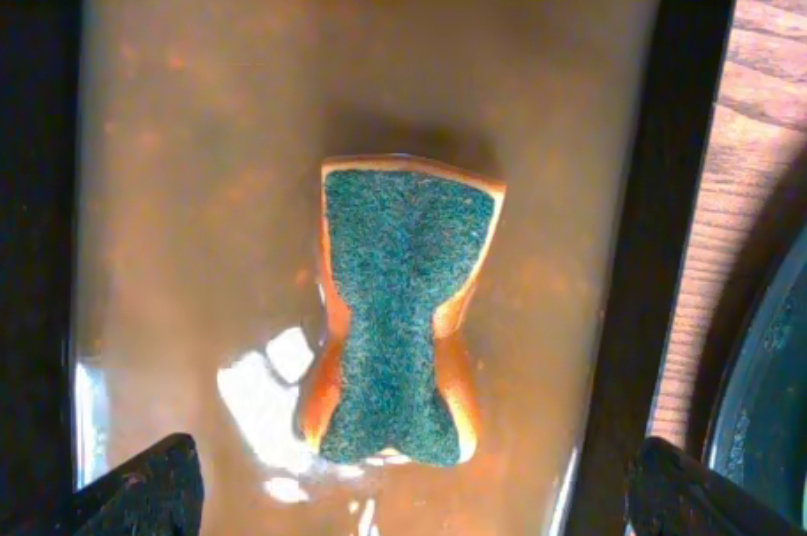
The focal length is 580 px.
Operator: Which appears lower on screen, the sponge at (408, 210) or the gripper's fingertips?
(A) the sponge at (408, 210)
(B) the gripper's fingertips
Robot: (B)
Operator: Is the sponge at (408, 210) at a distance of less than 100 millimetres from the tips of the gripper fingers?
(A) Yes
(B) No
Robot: (A)
